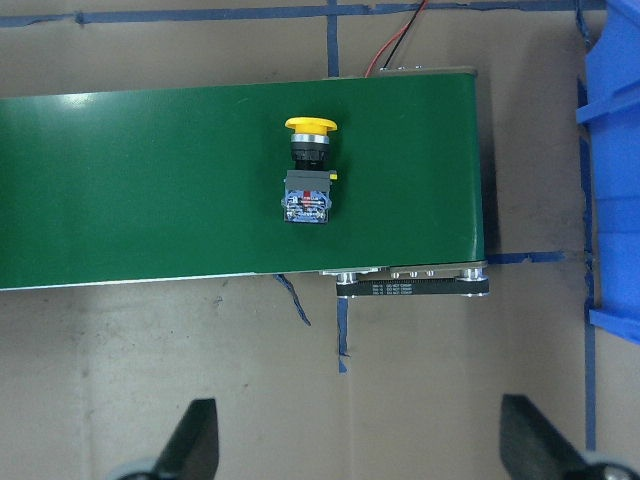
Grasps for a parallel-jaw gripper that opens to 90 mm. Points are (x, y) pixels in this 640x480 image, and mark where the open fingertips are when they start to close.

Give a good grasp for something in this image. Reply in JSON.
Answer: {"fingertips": [[272, 172], [343, 173]]}

